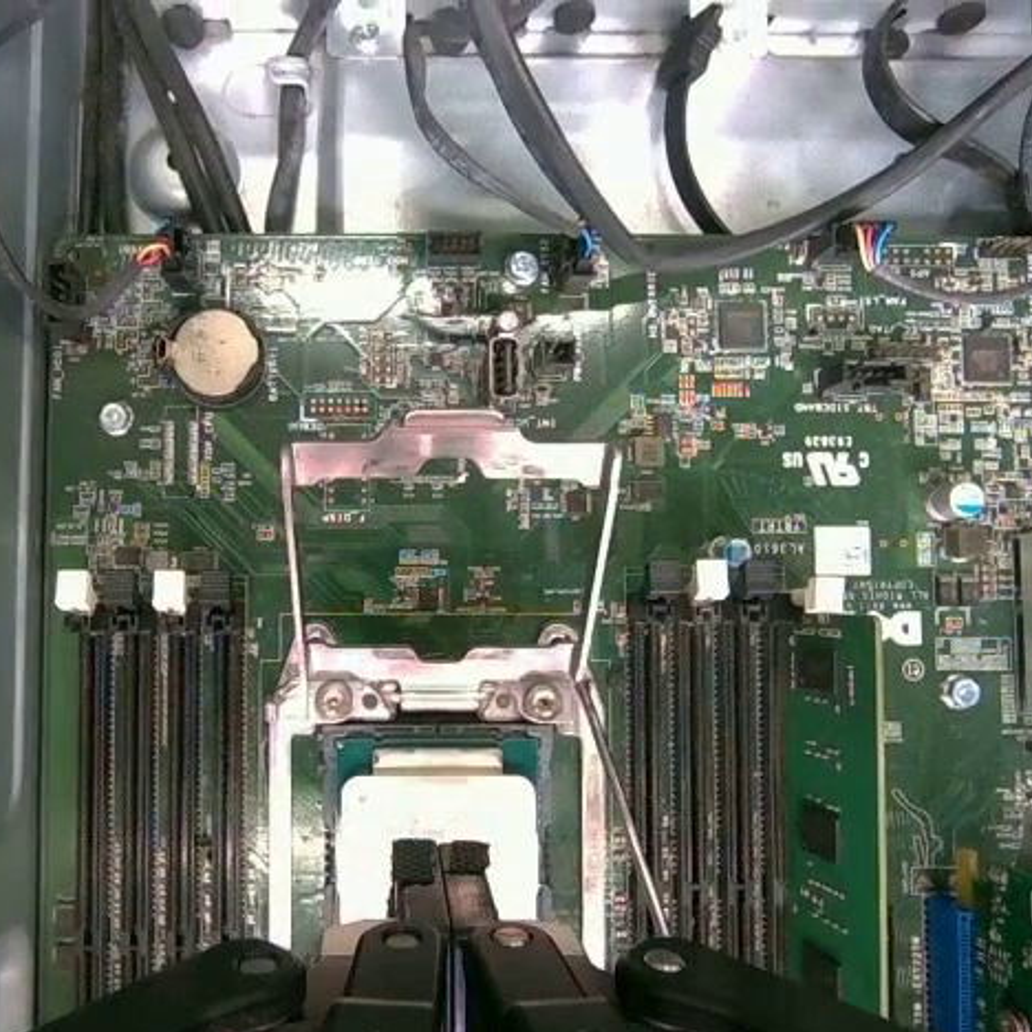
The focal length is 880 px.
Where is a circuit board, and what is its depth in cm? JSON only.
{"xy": [830, 446], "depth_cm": 20.3}
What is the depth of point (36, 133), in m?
0.20
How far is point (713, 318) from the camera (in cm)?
20.5
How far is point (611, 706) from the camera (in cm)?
19.9
